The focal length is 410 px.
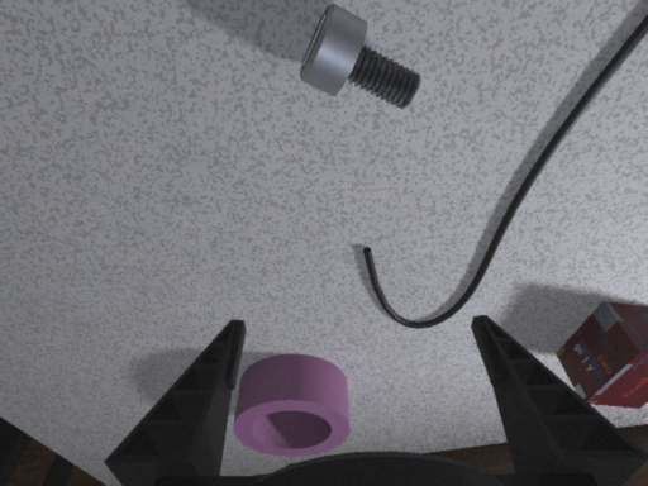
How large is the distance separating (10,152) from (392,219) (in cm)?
25.3

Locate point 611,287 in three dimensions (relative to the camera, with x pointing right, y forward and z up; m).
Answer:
(0.241, 0.343, -0.038)

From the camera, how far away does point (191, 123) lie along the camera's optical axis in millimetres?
248

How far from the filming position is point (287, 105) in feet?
0.792

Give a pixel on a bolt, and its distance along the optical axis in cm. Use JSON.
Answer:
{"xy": [342, 57], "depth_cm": 18.9}

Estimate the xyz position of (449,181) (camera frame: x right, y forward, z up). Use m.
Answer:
(0.085, 0.276, 0.041)

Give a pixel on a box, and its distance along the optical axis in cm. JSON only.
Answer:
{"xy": [610, 356], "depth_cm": 33.7}

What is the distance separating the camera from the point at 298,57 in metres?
0.225

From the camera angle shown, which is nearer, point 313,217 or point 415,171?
point 415,171

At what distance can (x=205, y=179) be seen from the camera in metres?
0.272

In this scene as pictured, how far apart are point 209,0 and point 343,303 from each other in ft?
0.779

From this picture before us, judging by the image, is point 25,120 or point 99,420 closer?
point 25,120

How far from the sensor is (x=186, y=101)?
239 mm

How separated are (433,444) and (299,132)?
0.449m

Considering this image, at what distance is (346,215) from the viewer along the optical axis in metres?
0.293

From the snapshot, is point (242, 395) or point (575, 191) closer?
point (575, 191)

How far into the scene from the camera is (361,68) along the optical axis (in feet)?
0.671

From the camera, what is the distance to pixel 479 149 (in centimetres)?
26.1

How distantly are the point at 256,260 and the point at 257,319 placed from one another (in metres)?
0.071
